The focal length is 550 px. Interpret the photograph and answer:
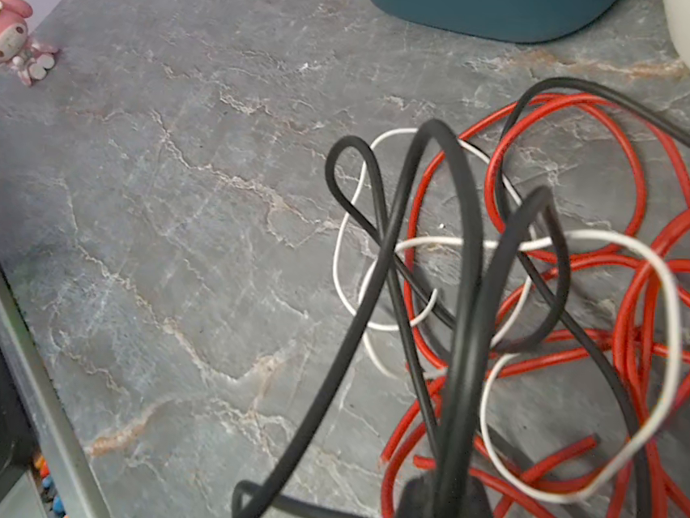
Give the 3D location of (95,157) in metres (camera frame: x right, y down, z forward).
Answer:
(-0.152, -0.062, 0.370)

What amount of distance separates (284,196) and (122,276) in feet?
0.33

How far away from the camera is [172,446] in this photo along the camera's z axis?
24.6 cm

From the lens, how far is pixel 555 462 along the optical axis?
15.6cm

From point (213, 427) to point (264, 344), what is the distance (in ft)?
0.12

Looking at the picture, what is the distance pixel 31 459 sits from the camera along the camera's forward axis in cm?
29.1

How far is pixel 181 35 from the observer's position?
1.240 ft

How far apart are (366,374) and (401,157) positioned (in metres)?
0.09

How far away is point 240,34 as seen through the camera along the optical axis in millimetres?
341

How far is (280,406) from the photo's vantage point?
0.23 meters

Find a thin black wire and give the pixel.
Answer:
[463, 320]

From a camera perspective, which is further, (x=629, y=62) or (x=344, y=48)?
(x=344, y=48)

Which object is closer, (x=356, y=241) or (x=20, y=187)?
(x=356, y=241)

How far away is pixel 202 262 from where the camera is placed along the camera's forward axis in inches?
10.99

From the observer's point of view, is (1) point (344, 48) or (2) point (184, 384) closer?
(2) point (184, 384)

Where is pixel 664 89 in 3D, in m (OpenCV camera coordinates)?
(0.119, -0.059, 0.181)

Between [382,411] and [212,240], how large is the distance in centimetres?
12.7

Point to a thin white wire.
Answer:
(674,334)

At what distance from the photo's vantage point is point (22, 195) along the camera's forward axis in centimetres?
39.7
